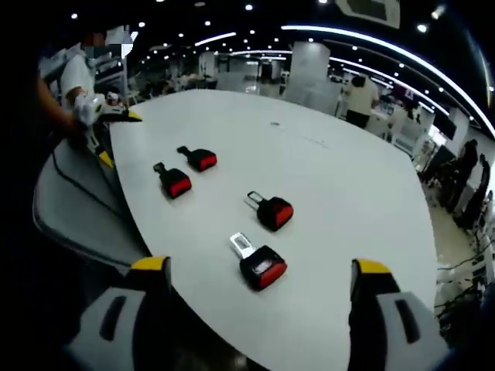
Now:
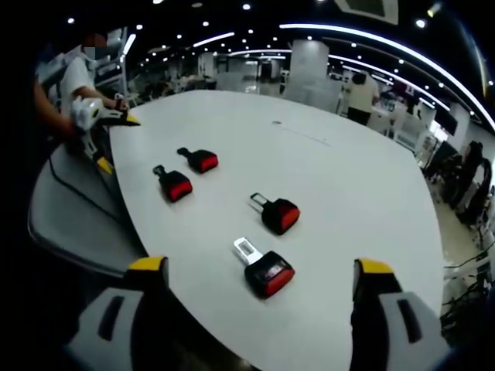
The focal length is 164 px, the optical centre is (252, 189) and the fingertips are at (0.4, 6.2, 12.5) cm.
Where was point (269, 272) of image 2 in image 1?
[262, 265]
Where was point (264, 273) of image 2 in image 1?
[258, 266]
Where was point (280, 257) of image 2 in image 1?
[273, 252]
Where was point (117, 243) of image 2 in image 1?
[118, 237]
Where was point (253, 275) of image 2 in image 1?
[247, 268]
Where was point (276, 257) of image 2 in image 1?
[270, 252]
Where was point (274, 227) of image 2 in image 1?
[269, 224]
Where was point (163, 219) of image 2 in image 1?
[163, 215]
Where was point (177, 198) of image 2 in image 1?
[177, 194]
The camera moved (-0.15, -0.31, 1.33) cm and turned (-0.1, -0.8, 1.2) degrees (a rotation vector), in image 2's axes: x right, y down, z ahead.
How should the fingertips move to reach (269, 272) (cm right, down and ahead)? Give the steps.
Match in image 1: (262, 265)
Lens distortion: small
With the camera's turn undone = (262, 265) rotated by (0.1, 0.8, -1.2) degrees = (266, 264)
Disparity in y = 264 - 272 = -8 px, too small to triangulate
Depth ~ 17.7 cm
Right of the camera ~ 2.0 cm
Down from the camera ~ 10.0 cm
Offset = (right, down, depth) - fingertips = (2.0, 10.0, 17.7) - (0.4, 6.2, 12.5) = (1.6, 3.8, 5.2) cm
Would the fingertips close on that exact spot? no
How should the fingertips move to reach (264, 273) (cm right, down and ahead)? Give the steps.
Match in image 1: (258, 266)
Lens distortion: small
With the camera's turn undone = (258, 266) rotated by (0.1, 0.8, -1.2) degrees = (262, 266)
Disparity in y = 266 - 273 = -7 px, too small to triangulate
Depth ~ 17.7 cm
Right of the camera ~ 1.4 cm
Down from the camera ~ 10.0 cm
Offset = (right, down, depth) - fingertips = (1.4, 10.0, 17.7) - (0.4, 6.2, 12.5) = (1.0, 3.8, 5.2) cm
Would the fingertips close on that exact spot? no
